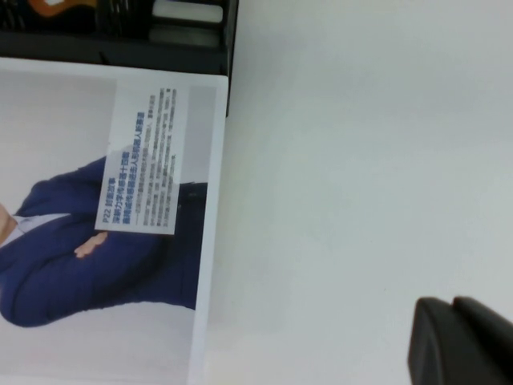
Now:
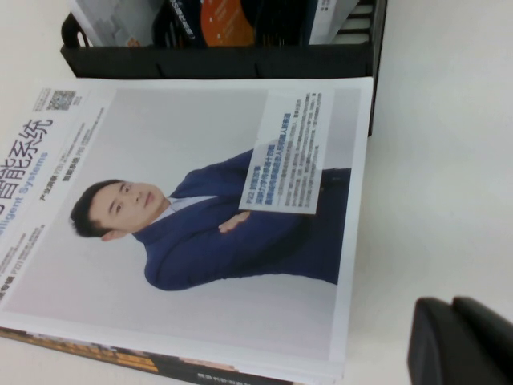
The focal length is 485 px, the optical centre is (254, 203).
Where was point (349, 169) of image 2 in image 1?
[205, 184]
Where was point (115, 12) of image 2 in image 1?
out of view
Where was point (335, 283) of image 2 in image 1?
[193, 308]
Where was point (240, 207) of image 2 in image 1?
[97, 227]
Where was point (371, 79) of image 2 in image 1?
[226, 76]
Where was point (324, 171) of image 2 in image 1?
[181, 185]
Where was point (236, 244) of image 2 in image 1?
[95, 270]
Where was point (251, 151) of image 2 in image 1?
[103, 158]
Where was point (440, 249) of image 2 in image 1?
[287, 238]
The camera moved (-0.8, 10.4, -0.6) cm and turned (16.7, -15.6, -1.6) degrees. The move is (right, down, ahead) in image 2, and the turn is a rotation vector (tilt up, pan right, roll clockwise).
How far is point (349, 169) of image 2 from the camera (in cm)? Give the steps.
Match in image 1: (205, 184)
Lens distortion: small
With the camera's turn undone = (205, 184) rotated by (-16.7, 15.6, 1.6) degrees = (338, 330)
Shift in y = 330 - 169 = 161 px
Pixels from centre = 330 - 203 = 127 px
Depth = (focal length · move down - pixels from centre · move ahead) / shift = (485 · 10.4 - 127 · (-0.6)) / 161 = (5044 - (-76.2)) / 161 = 5120.2 / 161 = 31.8 cm
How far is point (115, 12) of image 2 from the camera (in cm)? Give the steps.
Match in image 1: out of view, so can't triangulate
Estimated depth ≈ 41.4 cm
